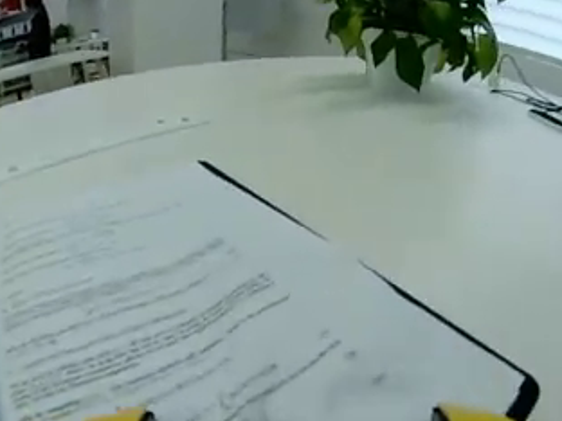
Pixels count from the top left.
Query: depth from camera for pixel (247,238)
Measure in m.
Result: 0.217 m
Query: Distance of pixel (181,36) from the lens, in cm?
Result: 253.4 cm
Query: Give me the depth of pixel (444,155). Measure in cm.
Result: 39.3 cm
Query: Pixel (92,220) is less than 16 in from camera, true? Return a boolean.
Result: True
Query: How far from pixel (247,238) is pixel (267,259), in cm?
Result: 2.4 cm
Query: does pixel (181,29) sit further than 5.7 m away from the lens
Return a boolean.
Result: False
